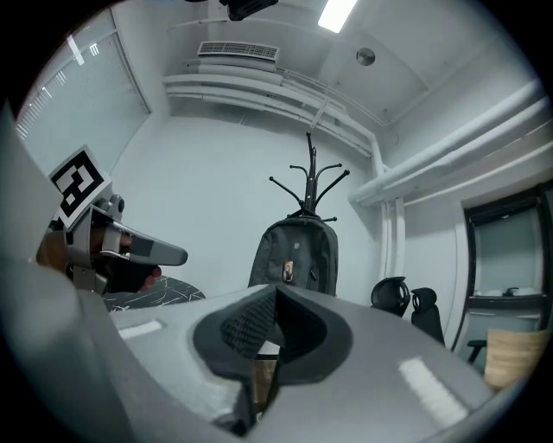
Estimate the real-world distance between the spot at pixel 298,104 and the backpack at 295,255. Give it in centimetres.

169.7cm.

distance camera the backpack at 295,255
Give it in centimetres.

44.9cm.

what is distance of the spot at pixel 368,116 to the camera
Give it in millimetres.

1238mm.

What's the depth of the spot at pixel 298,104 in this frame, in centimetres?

123.1cm.

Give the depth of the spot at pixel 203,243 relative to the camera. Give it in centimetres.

107.4cm.

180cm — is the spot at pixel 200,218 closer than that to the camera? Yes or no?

Yes.

